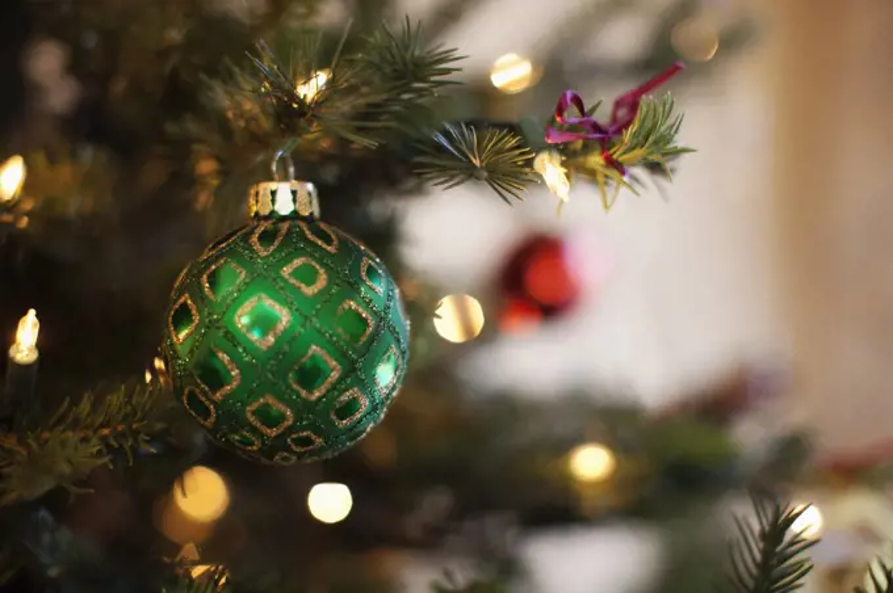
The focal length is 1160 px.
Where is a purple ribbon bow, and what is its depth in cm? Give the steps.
Pixel: (594, 126)
Opposite edges: (548, 142), (684, 67)
Apparent size = sqrt((684 - 548)^2 + (142 - 67)^2) = 155 px
True size: about 4.5 cm
Distance from the camera = focal length * true size / apparent size = 1160 * 4.5 / 155 = 33.7 cm
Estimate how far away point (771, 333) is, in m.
0.835
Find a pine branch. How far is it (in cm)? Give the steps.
Pixel: (356, 87)
Opposite edges: (259, 95), (456, 71)
Apparent size = sqrt((456 - 259)^2 + (95 - 71)^2) = 198 px
True size: about 5.9 cm
Distance from the camera = focal length * true size / apparent size = 1160 * 5.9 / 198 = 34.6 cm
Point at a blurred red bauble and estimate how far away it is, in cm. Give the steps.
Pixel: (537, 282)
Opposite edges: (512, 329), (561, 239)
Apparent size = sqrt((561 - 512)^2 + (329 - 239)^2) = 102 px
True size: about 5.6 cm
Distance from the camera = focal length * true size / apparent size = 1160 * 5.6 / 102 = 63.7 cm
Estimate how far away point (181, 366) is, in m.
0.322
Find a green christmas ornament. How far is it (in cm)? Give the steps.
Pixel: (286, 333)
Opposite edges: (284, 184), (289, 462)
Apparent size = sqrt((289 - 284)^2 + (462 - 184)^2) = 278 px
True size: about 7.6 cm
Distance from the camera = focal length * true size / apparent size = 1160 * 7.6 / 278 = 31.7 cm
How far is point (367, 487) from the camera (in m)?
0.493
